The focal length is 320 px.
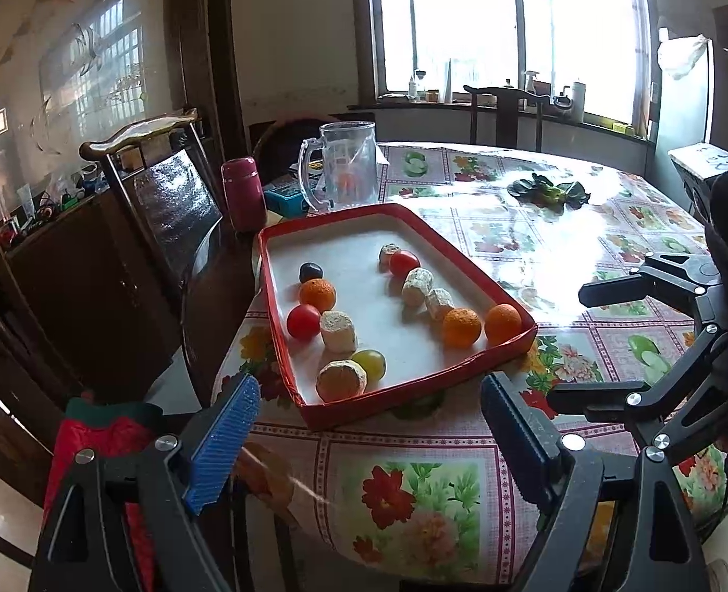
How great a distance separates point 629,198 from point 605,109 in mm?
1475

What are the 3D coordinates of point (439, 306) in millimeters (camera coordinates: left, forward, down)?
(-67, 282, 10)

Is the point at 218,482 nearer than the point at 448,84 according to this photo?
Yes

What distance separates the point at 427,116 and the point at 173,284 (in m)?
1.53

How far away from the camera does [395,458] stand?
0.20 meters

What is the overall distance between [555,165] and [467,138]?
1.08 m

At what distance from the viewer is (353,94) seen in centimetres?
157.1

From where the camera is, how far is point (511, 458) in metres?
0.08

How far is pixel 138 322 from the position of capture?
979 mm

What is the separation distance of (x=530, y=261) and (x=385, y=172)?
1.126ft

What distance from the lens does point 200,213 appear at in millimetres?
734

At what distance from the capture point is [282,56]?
4.732ft

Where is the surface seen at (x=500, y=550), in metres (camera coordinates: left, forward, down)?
(-0.080, 0.135, 0.153)

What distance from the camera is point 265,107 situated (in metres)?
1.66

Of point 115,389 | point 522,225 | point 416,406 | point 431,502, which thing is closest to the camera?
point 431,502

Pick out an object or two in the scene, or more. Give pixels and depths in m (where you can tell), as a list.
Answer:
- red-rimmed tray (281, 311)
- green grape-like fruit (371, 364): 0.236 m
- maroon flask (243, 193): 0.521 m
- dark plum (311, 272): 0.344 m
- clear plastic pitcher (344, 165)

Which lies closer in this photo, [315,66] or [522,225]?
[522,225]

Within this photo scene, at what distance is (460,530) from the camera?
15.1cm
